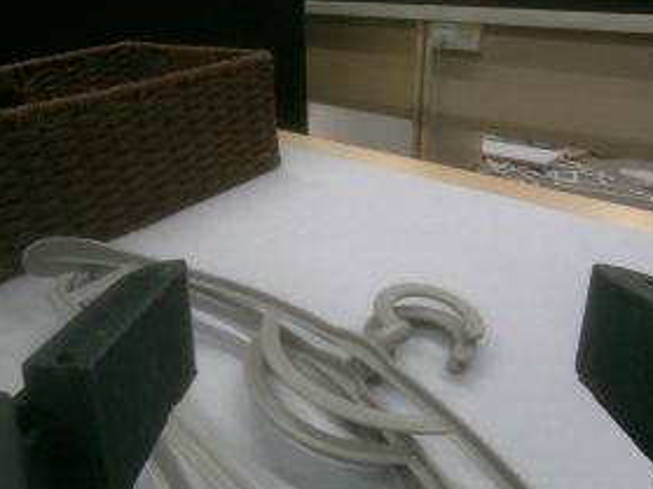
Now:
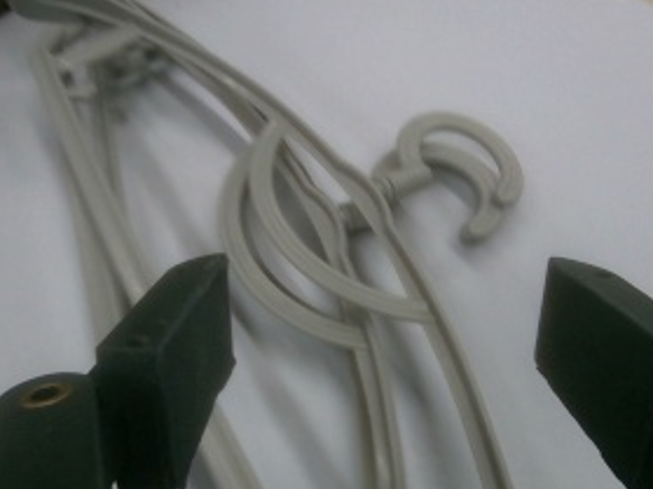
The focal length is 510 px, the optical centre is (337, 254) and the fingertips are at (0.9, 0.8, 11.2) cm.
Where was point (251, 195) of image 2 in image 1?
[269, 364]
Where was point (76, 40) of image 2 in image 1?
[85, 281]
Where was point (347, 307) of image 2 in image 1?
[386, 435]
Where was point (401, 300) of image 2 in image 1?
[422, 418]
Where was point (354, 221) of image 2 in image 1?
[363, 369]
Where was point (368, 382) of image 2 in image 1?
[432, 487]
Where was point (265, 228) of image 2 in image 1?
[290, 389]
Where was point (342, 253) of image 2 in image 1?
[366, 392]
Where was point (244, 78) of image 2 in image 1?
[235, 284]
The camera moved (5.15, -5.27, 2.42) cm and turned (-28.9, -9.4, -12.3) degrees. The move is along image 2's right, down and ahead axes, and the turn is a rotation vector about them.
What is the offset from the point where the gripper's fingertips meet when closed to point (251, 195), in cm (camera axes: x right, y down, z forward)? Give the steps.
Match in image 1: (269, 364)
Lens distortion: small
With the camera's turn undone = (269, 364) rotated by (28.9, 9.4, 12.3) degrees = (360, 94)
Shift in x = 360 - 251 = 109 px
Pixels from centre = 360 - 337 = 23 px
Depth = (focal length * move right - pixels from centre * move ahead) / shift = (510 * 5.15 - 23 * 2.42) / 109 = (2626.5 - 55.66) / 109 = 2570.84 / 109 = 23.6 cm
Right of the camera = (x - centre x) * depth / focal length = (251 - 337) * 23.6 / 510 = -4.0 cm
Down from the camera = (y - centre y) * depth / focal length = (195 - 254) * 23.6 / 510 = -2.7 cm
Offset = (right, down, depth) - fingertips = (-4.0, -2.7, 23.6) - (0.9, 0.8, 11.2) = (-4.9, -3.5, 12.4) cm
If I closed now, would that point be between the fingertips? no
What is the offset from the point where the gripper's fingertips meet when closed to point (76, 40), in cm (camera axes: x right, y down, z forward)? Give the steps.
Match in image 1: (85, 281)
Lens distortion: small
With the camera's turn undone = (85, 281) rotated by (28.9, 9.4, 12.3) degrees = (187, -36)
Shift in x = 187 - 76 = 111 px
Pixels from centre = 187 - 337 = -150 px
Depth = (focal length * move right - pixels from centre * move ahead) / shift = (510 * 5.15 - (-150) * 2.42) / 111 = (2626.5 - (-363)) / 111 = 2989.5 / 111 = 26.9 cm
Right of the camera: about -13.9 cm
Down from the camera: about -11.4 cm
Offset = (right, down, depth) - fingertips = (-13.9, -11.4, 26.9) - (0.9, 0.8, 11.2) = (-14.8, -12.2, 15.7) cm
If I closed now, would that point be between the fingertips? no
